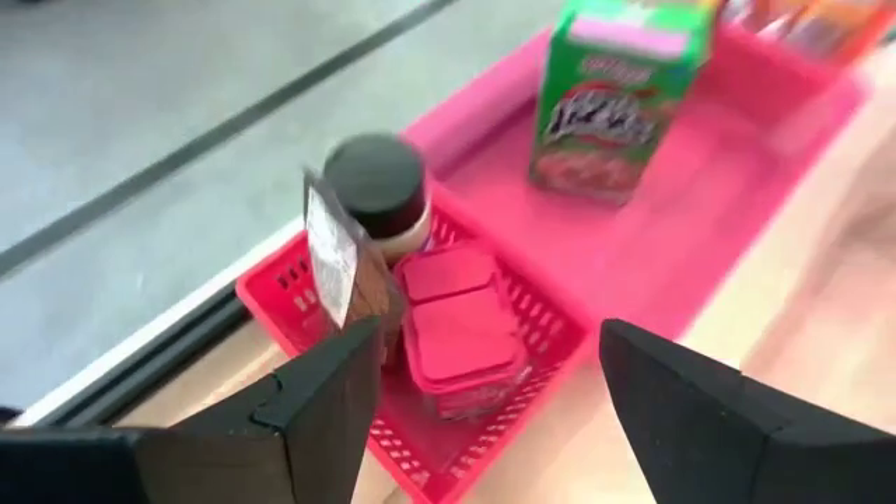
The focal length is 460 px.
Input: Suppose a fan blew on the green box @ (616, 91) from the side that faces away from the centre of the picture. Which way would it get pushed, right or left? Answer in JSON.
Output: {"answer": "left"}
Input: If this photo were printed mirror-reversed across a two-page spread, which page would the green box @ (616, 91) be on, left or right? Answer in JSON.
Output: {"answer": "left"}
